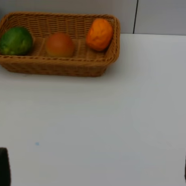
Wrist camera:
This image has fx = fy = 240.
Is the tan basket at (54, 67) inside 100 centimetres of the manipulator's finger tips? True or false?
true

